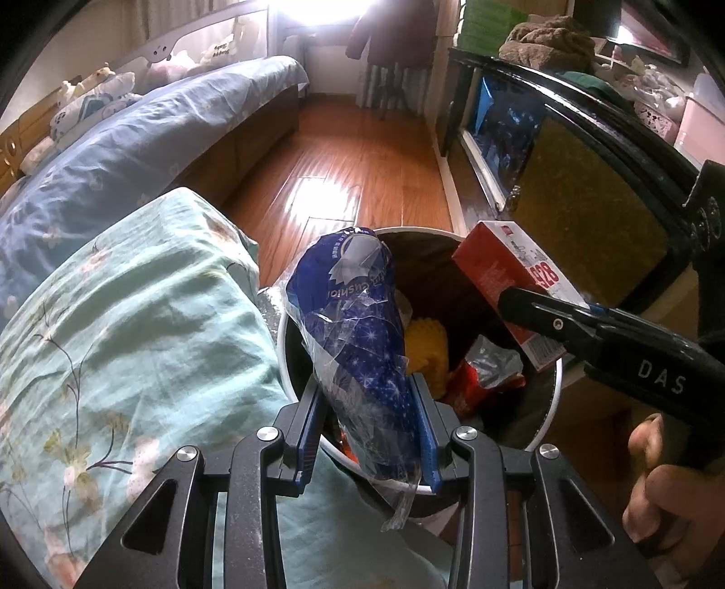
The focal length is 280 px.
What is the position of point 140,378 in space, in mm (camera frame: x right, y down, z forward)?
(-128, 40, 120)

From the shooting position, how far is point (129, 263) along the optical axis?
0.527ft

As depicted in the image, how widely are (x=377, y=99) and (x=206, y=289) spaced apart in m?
2.086

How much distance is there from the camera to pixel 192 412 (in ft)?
0.378

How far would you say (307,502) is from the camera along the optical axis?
10.2 cm

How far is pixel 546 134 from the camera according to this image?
1.021 ft

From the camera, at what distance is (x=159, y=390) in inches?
4.69

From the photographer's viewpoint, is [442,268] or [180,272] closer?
[180,272]

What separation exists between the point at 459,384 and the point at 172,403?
7.73 inches

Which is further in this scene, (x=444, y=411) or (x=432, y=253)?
(x=432, y=253)

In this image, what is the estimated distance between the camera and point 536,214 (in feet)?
1.228

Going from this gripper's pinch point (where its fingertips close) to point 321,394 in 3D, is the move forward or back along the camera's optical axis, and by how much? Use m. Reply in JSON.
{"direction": "back", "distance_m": 0.028}

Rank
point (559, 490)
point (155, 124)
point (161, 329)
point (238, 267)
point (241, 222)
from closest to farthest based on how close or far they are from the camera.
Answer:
1. point (559, 490)
2. point (161, 329)
3. point (238, 267)
4. point (155, 124)
5. point (241, 222)

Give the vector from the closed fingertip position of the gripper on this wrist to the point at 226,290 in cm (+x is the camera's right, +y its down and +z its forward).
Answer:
(-8.6, -4.5, 3.0)

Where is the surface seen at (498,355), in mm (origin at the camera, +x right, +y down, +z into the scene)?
(105, 38, 207)

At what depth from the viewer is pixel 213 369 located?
131 millimetres

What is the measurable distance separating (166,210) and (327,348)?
22.1 centimetres

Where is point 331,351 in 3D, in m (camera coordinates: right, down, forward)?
(-0.012, 0.015, 0.097)

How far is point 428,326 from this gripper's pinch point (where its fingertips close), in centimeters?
13.9

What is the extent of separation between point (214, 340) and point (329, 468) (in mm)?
88

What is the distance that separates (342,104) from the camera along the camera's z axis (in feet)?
5.774

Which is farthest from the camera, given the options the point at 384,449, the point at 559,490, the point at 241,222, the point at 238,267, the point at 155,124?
the point at 241,222

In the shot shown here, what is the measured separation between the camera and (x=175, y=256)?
166mm

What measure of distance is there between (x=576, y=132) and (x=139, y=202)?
2.424ft

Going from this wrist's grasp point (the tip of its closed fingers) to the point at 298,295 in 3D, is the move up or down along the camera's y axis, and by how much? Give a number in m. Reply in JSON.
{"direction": "up", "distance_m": 0.039}

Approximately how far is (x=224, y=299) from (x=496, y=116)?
0.759 meters

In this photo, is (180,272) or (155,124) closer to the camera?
(180,272)
